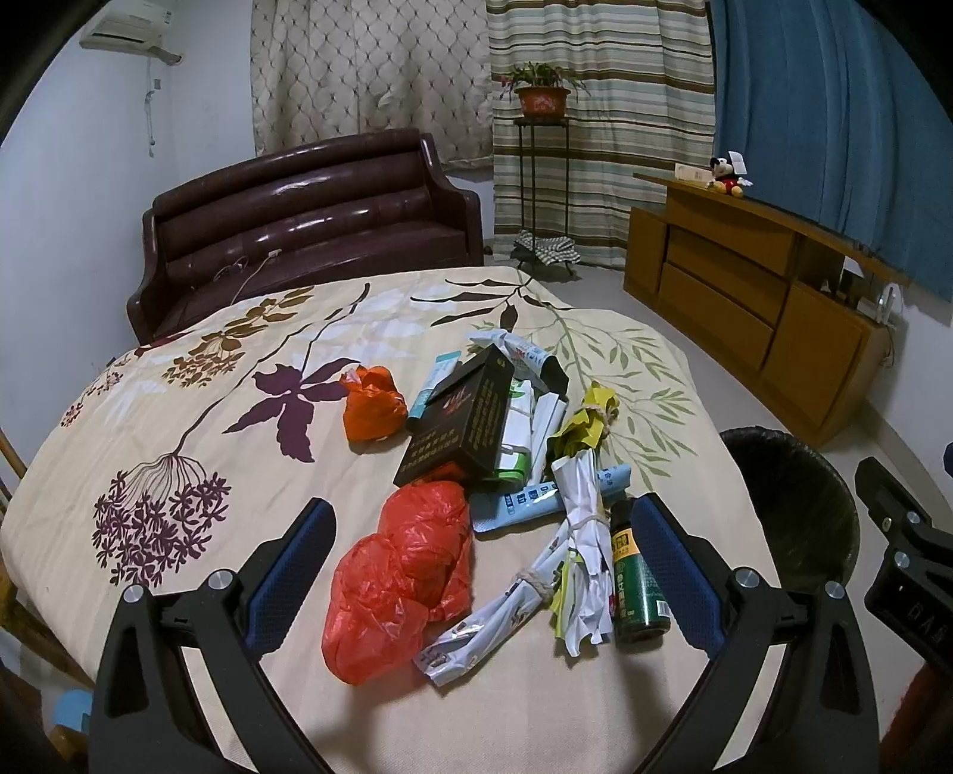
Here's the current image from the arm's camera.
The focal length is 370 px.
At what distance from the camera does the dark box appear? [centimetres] 16.8 cm
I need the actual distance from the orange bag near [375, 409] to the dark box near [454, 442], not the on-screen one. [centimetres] 7.2 cm
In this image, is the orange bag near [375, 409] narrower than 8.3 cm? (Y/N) Y
